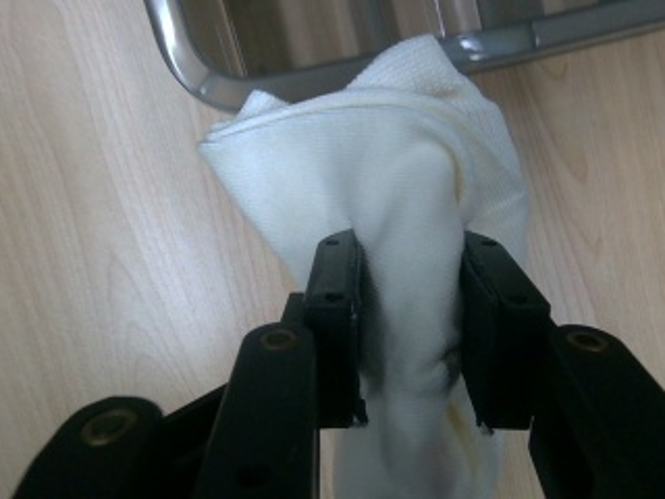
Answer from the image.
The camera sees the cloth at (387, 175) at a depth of four inches.
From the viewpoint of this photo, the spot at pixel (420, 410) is four inches away.
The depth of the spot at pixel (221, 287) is eight inches.
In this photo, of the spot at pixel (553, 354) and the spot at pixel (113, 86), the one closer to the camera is the spot at pixel (553, 354).
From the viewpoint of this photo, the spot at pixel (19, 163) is eight inches away.
